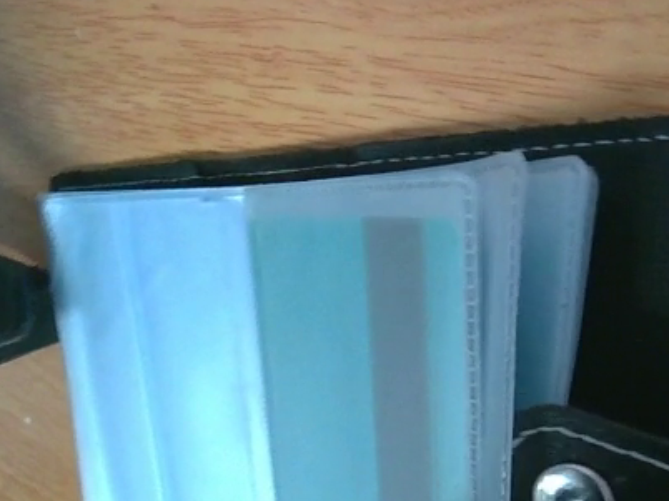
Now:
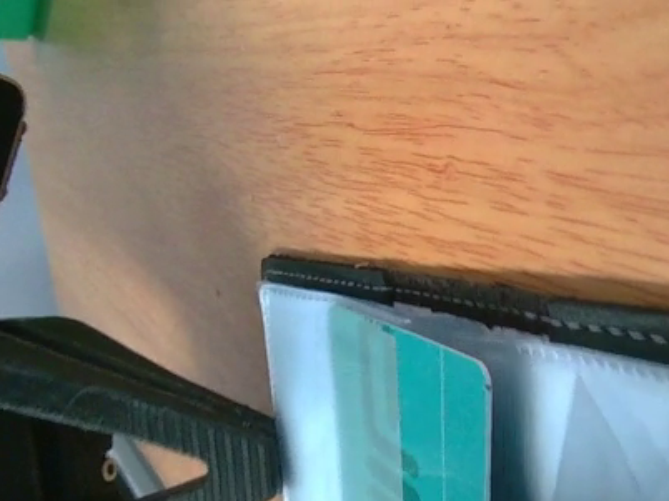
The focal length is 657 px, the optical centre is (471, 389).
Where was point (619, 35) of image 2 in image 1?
out of view
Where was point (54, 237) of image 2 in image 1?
out of view
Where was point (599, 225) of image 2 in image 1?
[414, 99]
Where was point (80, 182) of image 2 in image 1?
out of view
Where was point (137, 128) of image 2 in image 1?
out of view
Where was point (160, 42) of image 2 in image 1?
out of view
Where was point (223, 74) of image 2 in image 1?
out of view
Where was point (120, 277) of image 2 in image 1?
out of view
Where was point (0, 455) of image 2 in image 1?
out of view
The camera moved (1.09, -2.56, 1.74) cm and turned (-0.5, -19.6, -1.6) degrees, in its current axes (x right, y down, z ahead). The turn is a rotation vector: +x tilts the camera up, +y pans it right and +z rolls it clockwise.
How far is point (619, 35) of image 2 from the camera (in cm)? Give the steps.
Same point in image 1: out of view, so can't triangulate
Depth by eye: about 7.2 cm
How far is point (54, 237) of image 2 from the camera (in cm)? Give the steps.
Same point in image 1: out of view, so can't triangulate
Depth by eye: about 43.3 cm
